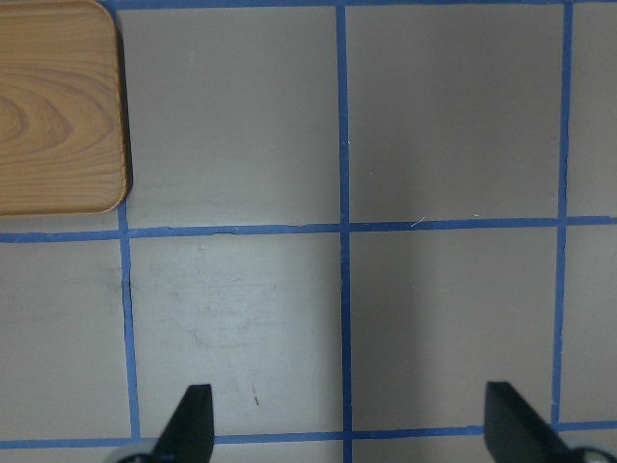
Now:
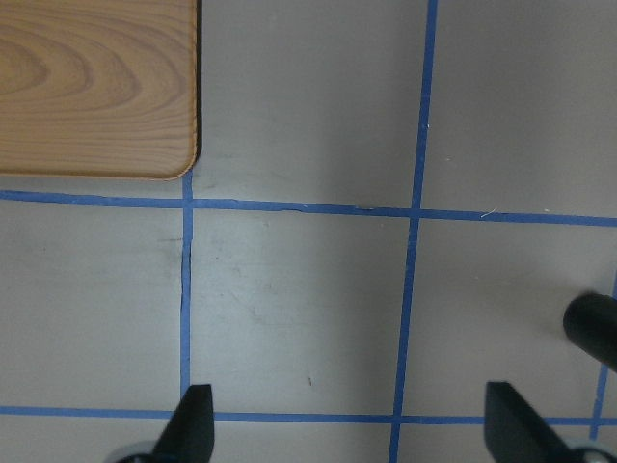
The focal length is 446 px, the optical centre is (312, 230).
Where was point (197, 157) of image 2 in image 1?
[128, 189]
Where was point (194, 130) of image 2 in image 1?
[122, 164]
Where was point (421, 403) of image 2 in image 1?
[371, 418]
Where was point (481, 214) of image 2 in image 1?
[410, 224]
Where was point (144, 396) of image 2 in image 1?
[95, 426]
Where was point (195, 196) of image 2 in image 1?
[130, 226]
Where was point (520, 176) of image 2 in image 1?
[444, 183]
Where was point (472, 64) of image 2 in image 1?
[386, 80]
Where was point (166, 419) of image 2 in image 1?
[118, 447]
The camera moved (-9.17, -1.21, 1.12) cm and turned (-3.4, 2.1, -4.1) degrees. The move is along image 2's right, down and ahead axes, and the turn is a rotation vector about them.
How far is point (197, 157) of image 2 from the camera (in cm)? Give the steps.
Match in image 1: (128, 189)
Lens distortion: small
With the camera's turn undone = (128, 189) rotated by (3.4, -2.1, 4.1) degrees = (111, 147)
Disparity in x = 111 - 197 = -86 px
Pixels from centre = 111 - 312 = -201 px
Depth = (focal length * move right - pixels from centre * move ahead) / disparity = (446 * (-9.17) - (-201) * 1.12) / (-86) = (-4089.82 - (-225.12)) / (-86) = -3864.7 / (-86) = 44.9 cm
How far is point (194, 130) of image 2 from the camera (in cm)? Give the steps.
Match in image 1: (122, 164)
Lens distortion: small
With the camera's turn undone = (122, 164) rotated by (3.4, -2.1, 4.1) degrees = (106, 121)
Disparity in x = 106 - 194 = -88 px
Pixels from centre = 106 - 312 = -206 px
Depth = (focal length * move right - pixels from centre * move ahead) / disparity = (446 * (-9.17) - (-206) * 1.12) / (-88) = (-4089.82 - (-230.72)) / (-88) = -3859.1 / (-88) = 43.9 cm
